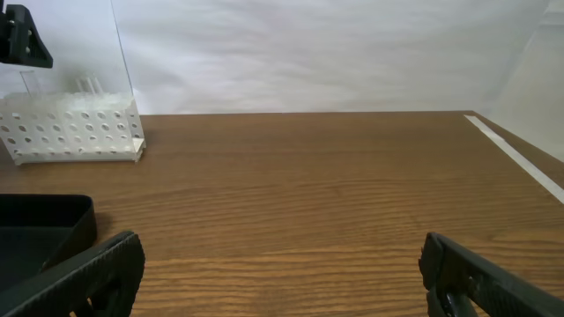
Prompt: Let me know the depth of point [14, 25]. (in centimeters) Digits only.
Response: 31.7

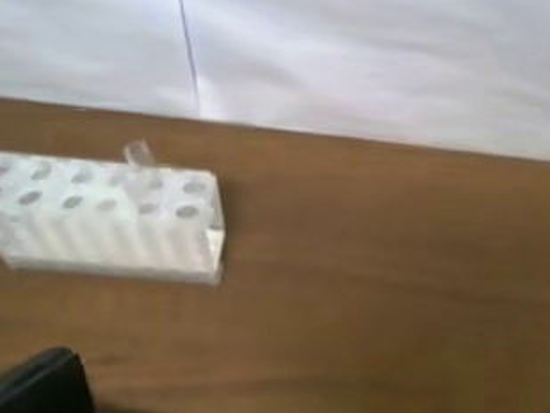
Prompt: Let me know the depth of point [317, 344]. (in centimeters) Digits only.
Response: 48.6

